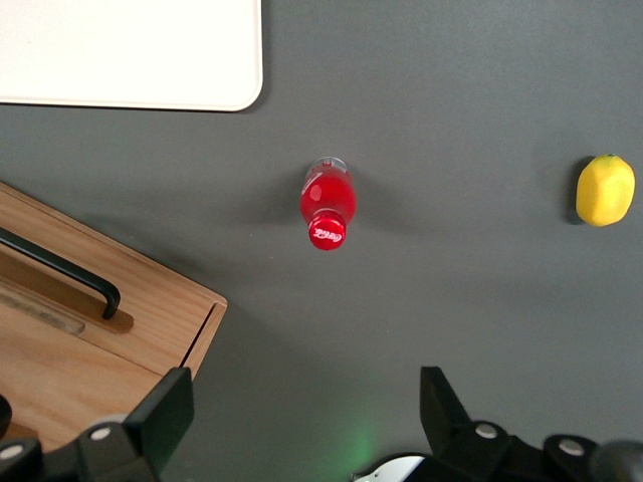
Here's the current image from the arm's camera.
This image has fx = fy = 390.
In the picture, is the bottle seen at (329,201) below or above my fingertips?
Above

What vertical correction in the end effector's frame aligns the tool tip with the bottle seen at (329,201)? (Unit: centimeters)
6.5cm up

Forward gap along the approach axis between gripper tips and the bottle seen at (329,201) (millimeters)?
Approximately 172mm

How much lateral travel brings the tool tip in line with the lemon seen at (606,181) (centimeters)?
31.1cm to the right

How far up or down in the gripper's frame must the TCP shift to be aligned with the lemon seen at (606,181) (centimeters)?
8.4cm up

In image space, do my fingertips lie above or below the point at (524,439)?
Above

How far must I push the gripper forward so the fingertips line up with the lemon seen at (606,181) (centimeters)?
Approximately 27.5cm

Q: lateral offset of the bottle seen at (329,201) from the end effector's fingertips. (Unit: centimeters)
1.1cm to the right

